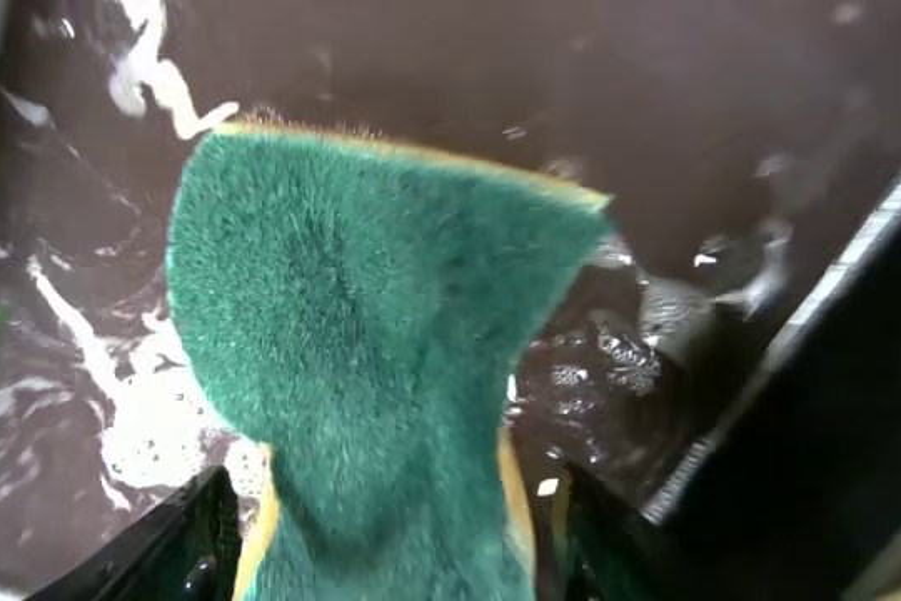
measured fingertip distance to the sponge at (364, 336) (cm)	3.1
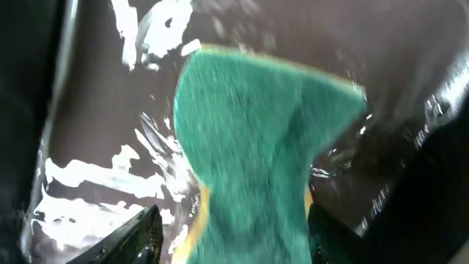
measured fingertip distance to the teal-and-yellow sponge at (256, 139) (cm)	3.3
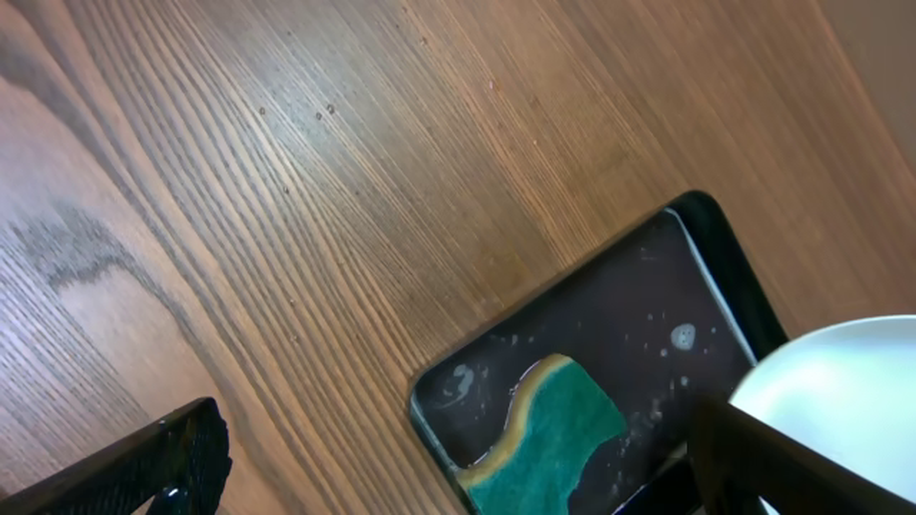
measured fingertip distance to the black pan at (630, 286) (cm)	29.2
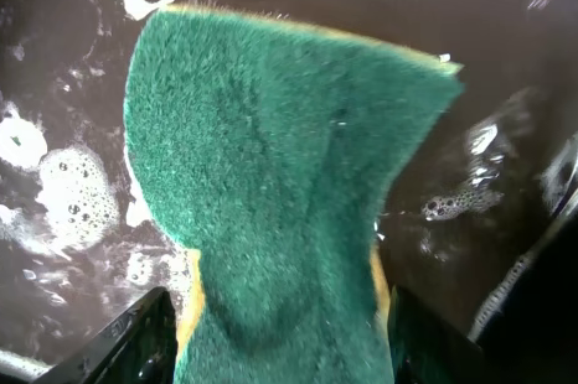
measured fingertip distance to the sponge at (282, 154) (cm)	3.7
